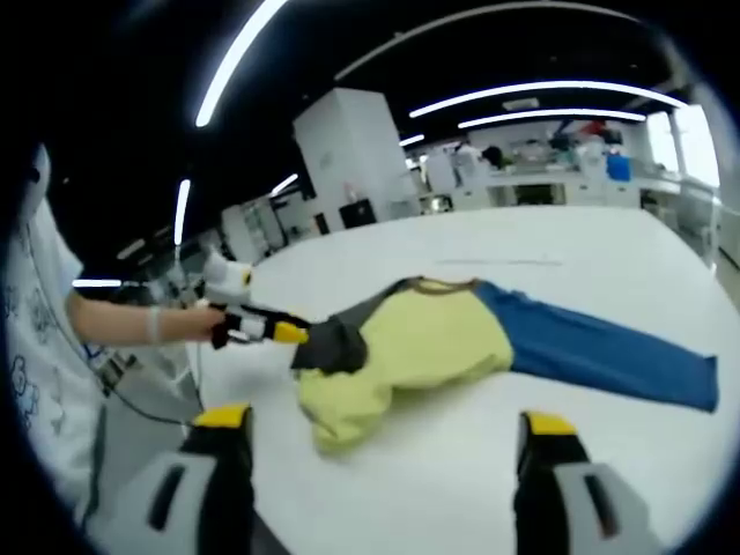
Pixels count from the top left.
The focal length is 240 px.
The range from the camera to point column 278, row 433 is 245 millimetres.
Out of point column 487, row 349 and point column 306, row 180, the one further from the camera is point column 306, row 180.
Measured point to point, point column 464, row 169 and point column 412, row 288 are 2273 millimetres apart.
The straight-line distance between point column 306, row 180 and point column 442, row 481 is 3739 millimetres.
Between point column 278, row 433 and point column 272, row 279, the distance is 904 millimetres.
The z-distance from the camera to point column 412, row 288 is 476 millimetres.
